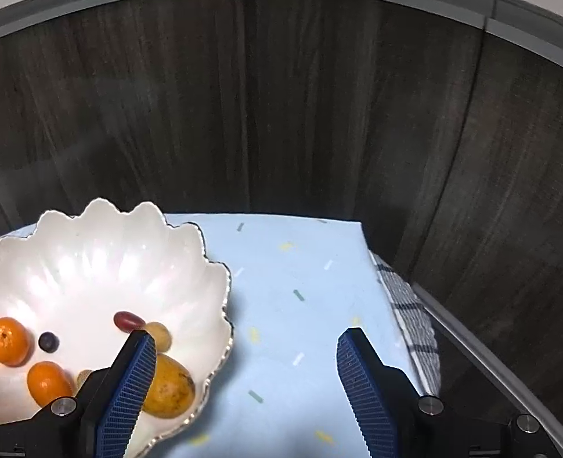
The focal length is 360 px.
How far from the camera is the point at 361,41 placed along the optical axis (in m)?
0.341

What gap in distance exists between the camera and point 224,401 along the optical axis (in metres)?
0.268

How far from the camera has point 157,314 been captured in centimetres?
32.1

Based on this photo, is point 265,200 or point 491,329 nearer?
point 491,329

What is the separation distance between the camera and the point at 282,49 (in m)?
0.451

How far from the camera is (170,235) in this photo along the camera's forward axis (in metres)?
0.333

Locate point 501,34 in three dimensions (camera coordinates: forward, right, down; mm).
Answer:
(218, 182, -156)

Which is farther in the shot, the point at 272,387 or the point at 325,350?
the point at 325,350

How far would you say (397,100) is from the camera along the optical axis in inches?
13.41

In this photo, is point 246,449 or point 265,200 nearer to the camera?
point 246,449

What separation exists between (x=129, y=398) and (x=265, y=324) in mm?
246

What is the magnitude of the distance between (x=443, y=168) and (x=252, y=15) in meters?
0.354

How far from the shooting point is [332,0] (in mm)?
341

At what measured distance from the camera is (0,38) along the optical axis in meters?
0.290

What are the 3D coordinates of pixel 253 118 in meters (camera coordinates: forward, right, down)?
(0.589, -0.045, -0.188)

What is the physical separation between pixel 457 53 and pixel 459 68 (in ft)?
0.045

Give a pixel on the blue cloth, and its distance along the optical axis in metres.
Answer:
(299, 364), 0.296 metres

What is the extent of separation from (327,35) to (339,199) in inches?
8.57
